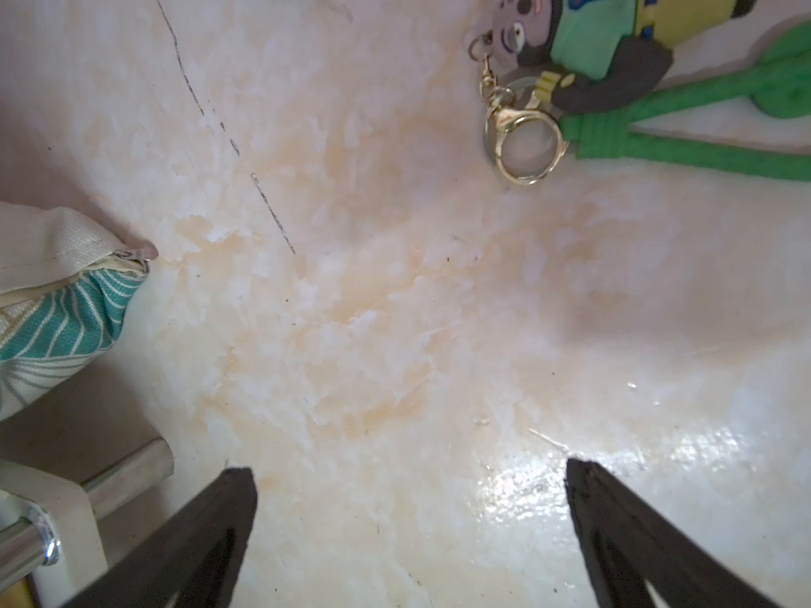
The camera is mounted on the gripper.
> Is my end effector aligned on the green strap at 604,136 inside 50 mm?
No
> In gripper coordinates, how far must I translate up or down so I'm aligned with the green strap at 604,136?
Up: 83 mm
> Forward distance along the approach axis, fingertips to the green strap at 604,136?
About 56 mm
